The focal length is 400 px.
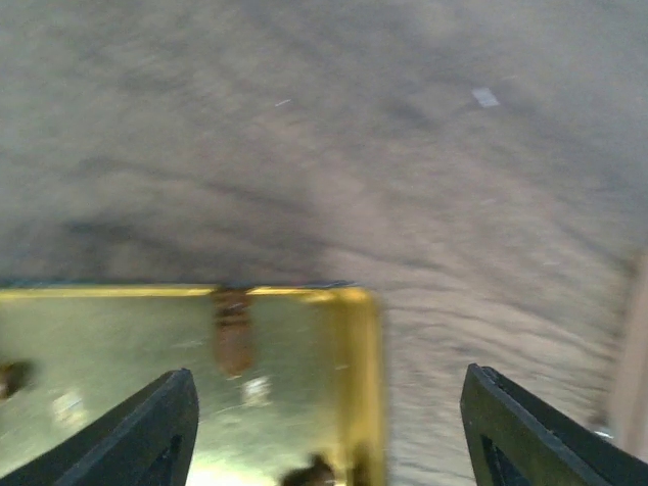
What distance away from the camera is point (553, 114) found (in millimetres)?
287

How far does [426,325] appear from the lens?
0.741 feet

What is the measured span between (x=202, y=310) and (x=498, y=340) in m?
0.172

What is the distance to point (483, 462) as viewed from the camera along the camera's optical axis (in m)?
0.082

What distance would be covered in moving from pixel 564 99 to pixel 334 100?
184mm

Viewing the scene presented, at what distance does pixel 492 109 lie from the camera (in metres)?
0.269

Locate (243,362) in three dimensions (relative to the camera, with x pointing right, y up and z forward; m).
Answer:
(-0.037, -0.055, 0.184)

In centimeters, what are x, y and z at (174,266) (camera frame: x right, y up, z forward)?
(-7.1, -1.1, 19.0)

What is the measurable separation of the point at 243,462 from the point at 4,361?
109mm

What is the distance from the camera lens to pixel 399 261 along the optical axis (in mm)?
228

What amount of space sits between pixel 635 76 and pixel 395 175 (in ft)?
0.821

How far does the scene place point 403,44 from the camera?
0.256 meters

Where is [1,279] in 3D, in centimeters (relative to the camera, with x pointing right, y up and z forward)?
(-13.6, -1.5, 16.8)

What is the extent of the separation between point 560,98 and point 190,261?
0.930 ft

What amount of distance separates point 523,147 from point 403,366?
0.563ft

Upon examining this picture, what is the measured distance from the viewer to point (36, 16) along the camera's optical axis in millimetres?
191

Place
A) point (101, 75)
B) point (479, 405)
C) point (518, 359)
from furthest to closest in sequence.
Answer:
point (518, 359)
point (101, 75)
point (479, 405)

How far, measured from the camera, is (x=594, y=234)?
0.914ft

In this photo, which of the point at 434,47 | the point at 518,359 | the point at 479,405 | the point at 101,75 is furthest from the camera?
the point at 434,47

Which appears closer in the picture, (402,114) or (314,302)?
(314,302)

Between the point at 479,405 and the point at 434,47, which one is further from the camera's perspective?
the point at 434,47

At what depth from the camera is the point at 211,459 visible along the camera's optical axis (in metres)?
0.179

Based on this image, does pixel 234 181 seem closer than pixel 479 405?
No
